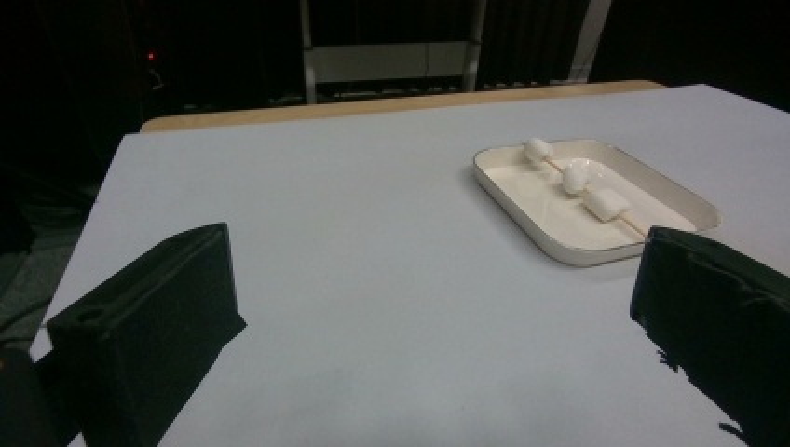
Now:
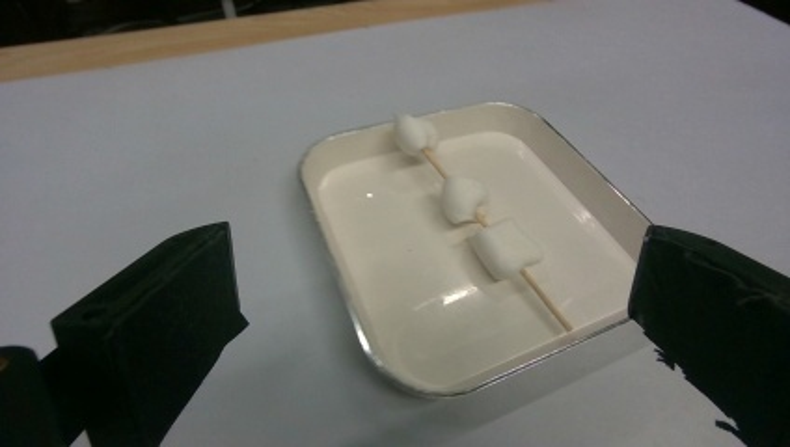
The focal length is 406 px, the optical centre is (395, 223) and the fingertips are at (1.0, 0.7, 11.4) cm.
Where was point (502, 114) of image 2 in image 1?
[588, 147]
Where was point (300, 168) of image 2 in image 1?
[474, 161]
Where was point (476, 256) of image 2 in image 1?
[588, 210]
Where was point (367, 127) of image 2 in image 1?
[509, 146]
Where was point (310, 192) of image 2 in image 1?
[485, 172]
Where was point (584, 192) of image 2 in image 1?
[652, 186]
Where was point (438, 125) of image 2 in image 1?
[551, 148]
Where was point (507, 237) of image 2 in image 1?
[609, 194]
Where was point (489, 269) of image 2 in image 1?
[598, 215]
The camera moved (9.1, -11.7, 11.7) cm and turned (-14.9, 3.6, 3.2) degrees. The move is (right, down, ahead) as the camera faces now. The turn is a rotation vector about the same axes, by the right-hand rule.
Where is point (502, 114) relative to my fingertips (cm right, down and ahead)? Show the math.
Same point in image 1: (588, 147)
Lens distortion: small
With the camera's turn undone = (588, 147) rotated by (14.9, -3.6, -3.2) degrees = (565, 22)
Parallax in y = 22 - 114 = -92 px
Pixels from centre = 22 - 223 = -201 px
Depth = (focal length * move down - pixels from centre * move ahead) / parallax = (406 * (-11.7) - (-201) * 11.7) / (-92) = (-4750.2 - (-2351.7)) / (-92) = -2398.5 / (-92) = 26.1 cm
Right of the camera = (x - centre x) * depth / focal length = (502 - 395) * 26.1 / 406 = 6.9 cm
Down from the camera = (y - centre y) * depth / focal length = (114 - 223) * 26.1 / 406 = -7.0 cm
Offset = (right, down, depth) - fingertips = (6.9, -7.0, 26.1) - (1.0, 0.7, 11.4) = (5.9, -7.7, 14.7) cm
Between the fingers? no
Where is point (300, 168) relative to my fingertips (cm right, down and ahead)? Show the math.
Same point in image 1: (474, 161)
Lens distortion: small
With the camera's turn undone = (474, 161) rotated by (14.9, -3.6, -3.2) degrees = (446, 43)
Parallax in x = 446 - 300 = 146 px
Pixels from centre = 446 - 395 = 51 px
Depth = (focal length * move right - pixels from centre * move ahead) / parallax = (406 * 9.1 - 51 * 11.7) / 146 = (3694.6 - 596.7) / 146 = 3097.9 / 146 = 21.2 cm
Right of the camera = (x - centre x) * depth / focal length = (300 - 395) * 21.2 / 406 = -5.0 cm
Down from the camera = (y - centre y) * depth / focal length = (168 - 223) * 21.2 / 406 = -2.9 cm
Offset = (right, down, depth) - fingertips = (-5.0, -2.9, 21.2) - (1.0, 0.7, 11.4) = (-6.0, -3.6, 9.8) cm
Between the fingers? no
